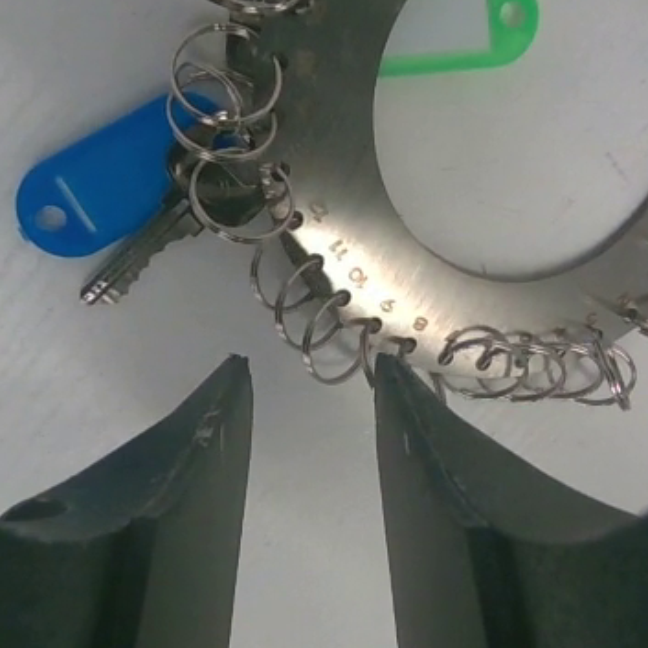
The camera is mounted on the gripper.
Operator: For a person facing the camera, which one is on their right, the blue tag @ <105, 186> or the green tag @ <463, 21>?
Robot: the blue tag
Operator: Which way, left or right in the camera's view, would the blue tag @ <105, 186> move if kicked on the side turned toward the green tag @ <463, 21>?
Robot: left
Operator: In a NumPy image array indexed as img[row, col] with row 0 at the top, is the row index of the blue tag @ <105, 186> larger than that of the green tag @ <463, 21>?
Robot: yes
